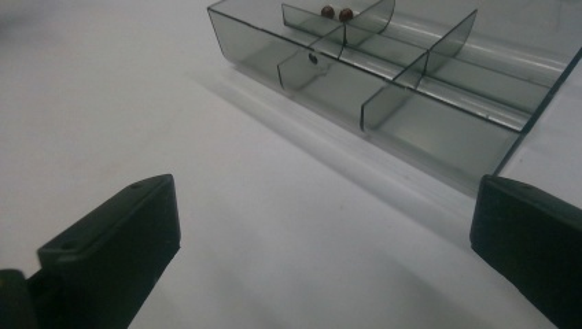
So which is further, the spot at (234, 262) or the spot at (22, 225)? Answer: The spot at (22, 225).
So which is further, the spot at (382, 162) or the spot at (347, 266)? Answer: The spot at (382, 162).
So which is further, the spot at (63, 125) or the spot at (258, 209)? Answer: The spot at (63, 125).
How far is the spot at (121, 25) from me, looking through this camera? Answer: Roughly 29.4 centimetres.
